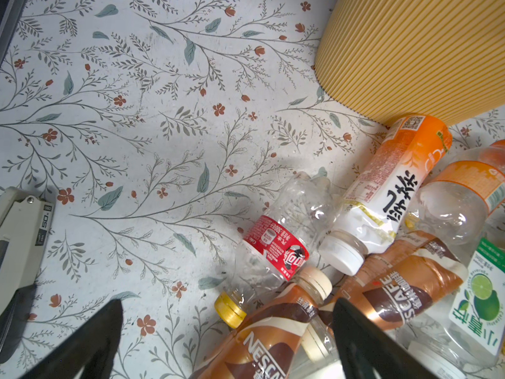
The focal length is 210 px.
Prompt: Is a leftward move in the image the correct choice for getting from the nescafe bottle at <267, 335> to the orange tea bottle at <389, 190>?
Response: no

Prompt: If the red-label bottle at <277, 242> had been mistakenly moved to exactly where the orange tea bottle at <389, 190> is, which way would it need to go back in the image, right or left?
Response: left

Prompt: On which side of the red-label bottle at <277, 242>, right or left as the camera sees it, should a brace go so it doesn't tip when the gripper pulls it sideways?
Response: left

